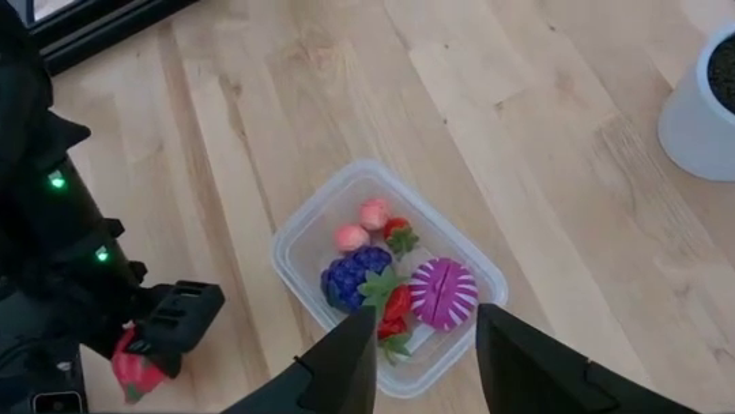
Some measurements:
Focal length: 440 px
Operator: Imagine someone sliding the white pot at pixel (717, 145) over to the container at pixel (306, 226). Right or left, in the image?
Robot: left
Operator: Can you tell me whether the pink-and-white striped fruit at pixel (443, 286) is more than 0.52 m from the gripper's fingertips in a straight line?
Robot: no
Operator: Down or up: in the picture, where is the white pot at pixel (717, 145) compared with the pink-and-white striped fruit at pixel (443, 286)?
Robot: up
